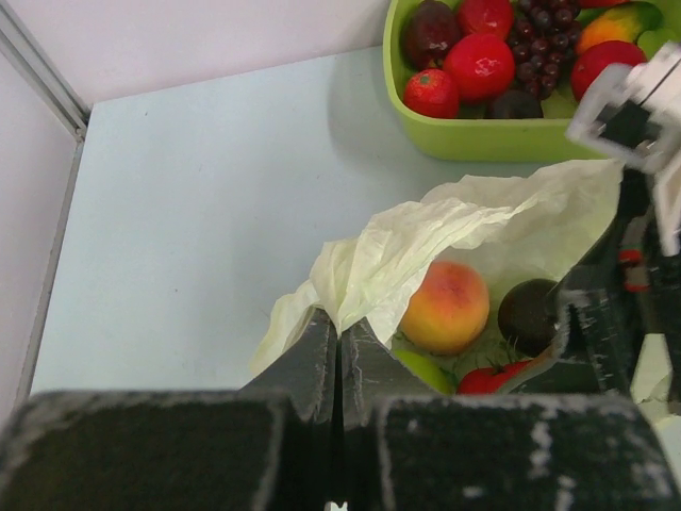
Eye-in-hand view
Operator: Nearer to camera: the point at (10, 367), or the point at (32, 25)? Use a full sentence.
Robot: Looking at the point at (10, 367) and the point at (32, 25), what sits nearer the lens is the point at (10, 367).
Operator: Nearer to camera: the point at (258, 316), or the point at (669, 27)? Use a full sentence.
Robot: Looking at the point at (258, 316) and the point at (669, 27), what sits nearer the lens is the point at (258, 316).
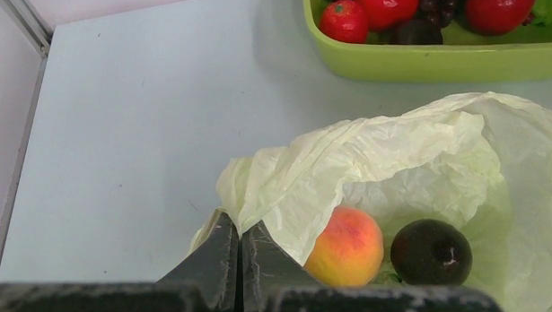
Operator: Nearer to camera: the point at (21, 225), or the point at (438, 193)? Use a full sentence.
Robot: Looking at the point at (21, 225) and the point at (438, 193), what sits nearer the lens is the point at (438, 193).
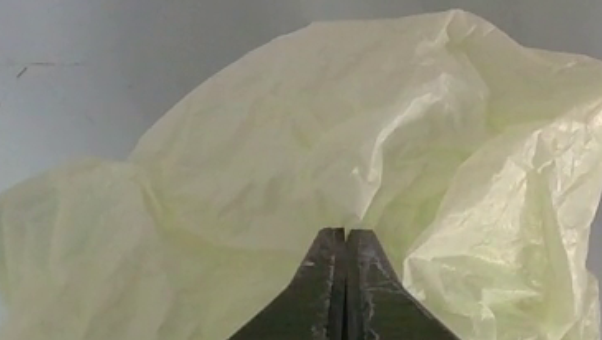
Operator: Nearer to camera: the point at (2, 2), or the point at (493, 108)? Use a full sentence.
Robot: Looking at the point at (2, 2) and the point at (493, 108), what sits nearer the lens is the point at (493, 108).
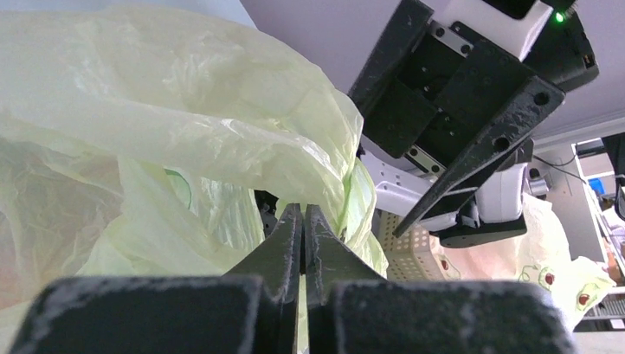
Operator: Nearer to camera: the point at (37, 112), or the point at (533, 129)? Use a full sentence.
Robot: Looking at the point at (37, 112) and the point at (533, 129), what sits nearer the lens is the point at (37, 112).
